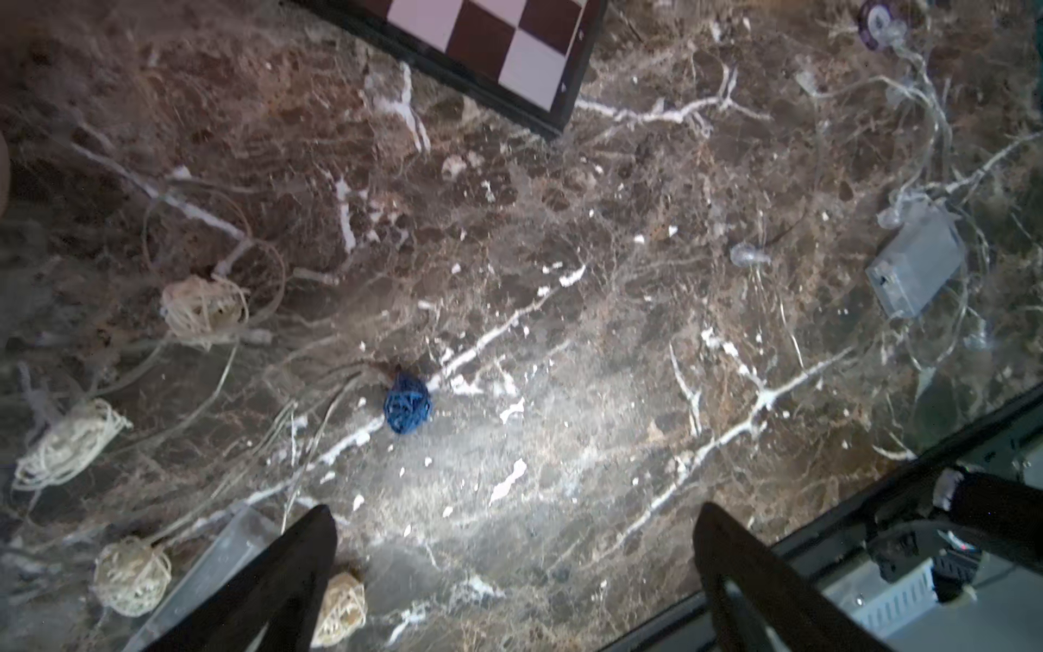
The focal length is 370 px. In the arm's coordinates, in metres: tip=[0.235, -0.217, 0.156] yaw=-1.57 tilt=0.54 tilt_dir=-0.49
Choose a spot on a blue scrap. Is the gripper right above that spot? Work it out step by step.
Blue scrap: pixel (407, 403)
Spot straight below the gripper: (452, 402)
Gap right in the image ≈ -0.027 m
Gap up in the image ≈ 0.007 m
Image right, in the arm's axes = (cos(yaw), sin(yaw)) = (cos(-1.57), sin(-1.57)) = (0.001, -1.000)
Image up, in the arm's axes = (-sin(yaw), cos(yaw)) = (1.000, 0.001)
Move = gap right × image right + gap up × image up = -0.027 × (0.001, -1.000) + 0.007 × (1.000, 0.001) = (0.007, 0.027) m
Target = tip + move = (0.235, -0.217) + (0.007, 0.027) = (0.242, -0.190) m
Distance to move = √(0.007² + 0.027²) = 0.028 m
Lined up (within 0.02 m)? 0.028 ≥ 0.02, so no
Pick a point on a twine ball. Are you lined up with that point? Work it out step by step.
Twine ball: pixel (132, 566)
Spot straight below the gripper: (452, 402)
Gap right in the image ≈ -0.159 m
Gap up in the image ≈ -0.065 m
Image right, in the arm's axes = (cos(yaw), sin(yaw)) = (cos(-1.57), sin(-1.57)) = (0.001, -1.000)
Image up, in the arm's axes = (-sin(yaw), cos(yaw)) = (1.000, 0.001)
Move = gap right × image right + gap up × image up = -0.159 × (0.001, -1.000) + (-0.065) × (1.000, 0.001) = (-0.065, 0.159) m
Target = tip + move = (0.235, -0.217) + (-0.065, 0.159) = (0.170, -0.058) m
Distance to move = √((-0.065)² + 0.159²) = 0.172 m
Lined up (within 0.02 m)? 0.172 ≥ 0.02, so no
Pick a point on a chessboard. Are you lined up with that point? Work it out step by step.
Chessboard: pixel (508, 50)
Spot straight below the gripper: (452, 402)
Gap right in the image ≈ 0.029 m
Gap up in the image ≈ 0.193 m
Image right, in the arm's axes = (cos(yaw), sin(yaw)) = (cos(-1.57), sin(-1.57)) = (0.001, -1.000)
Image up, in the arm's axes = (-sin(yaw), cos(yaw)) = (1.000, 0.001)
Move = gap right × image right + gap up × image up = 0.029 × (0.001, -1.000) + 0.193 × (1.000, 0.001) = (0.193, -0.029) m
Target = tip + move = (0.235, -0.217) + (0.193, -0.029) = (0.428, -0.246) m
Distance to move = √(0.193² + (-0.029)²) = 0.195 m
Lined up (within 0.02 m)? 0.195 ≥ 0.02, so no
